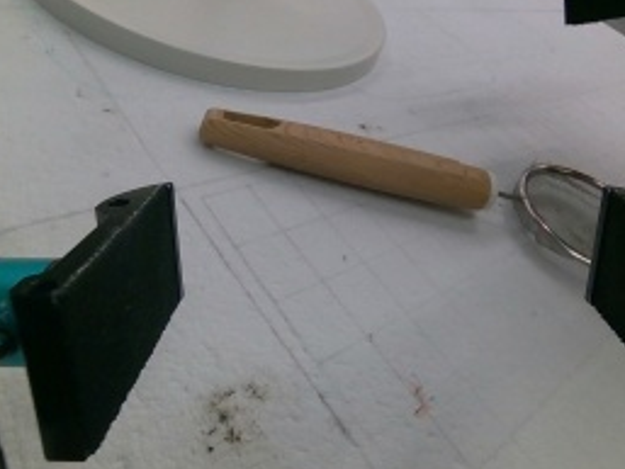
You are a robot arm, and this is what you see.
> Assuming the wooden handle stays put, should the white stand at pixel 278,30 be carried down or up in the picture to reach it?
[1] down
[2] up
[1]
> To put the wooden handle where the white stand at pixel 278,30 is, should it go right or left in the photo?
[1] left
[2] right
[1]
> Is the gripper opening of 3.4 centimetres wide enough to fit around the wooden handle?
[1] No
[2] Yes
[2]
